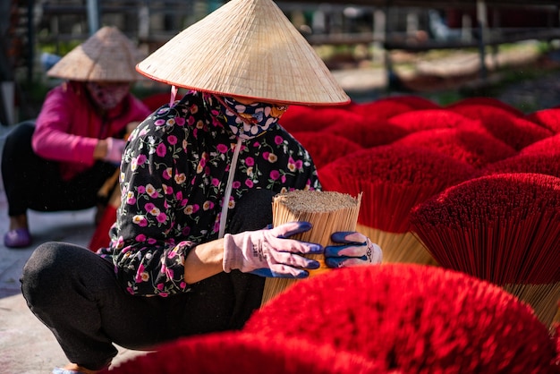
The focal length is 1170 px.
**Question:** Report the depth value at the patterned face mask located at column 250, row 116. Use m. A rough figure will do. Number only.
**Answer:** 2.7

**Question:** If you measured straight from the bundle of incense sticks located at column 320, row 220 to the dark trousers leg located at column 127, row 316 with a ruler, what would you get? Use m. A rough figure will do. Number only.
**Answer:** 0.7

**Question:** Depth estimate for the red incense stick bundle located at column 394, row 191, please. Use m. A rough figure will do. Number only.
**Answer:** 3.1

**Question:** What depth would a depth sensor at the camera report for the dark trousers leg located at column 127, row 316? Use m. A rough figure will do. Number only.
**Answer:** 2.8

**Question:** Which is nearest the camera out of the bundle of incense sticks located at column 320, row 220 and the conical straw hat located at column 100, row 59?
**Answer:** bundle of incense sticks

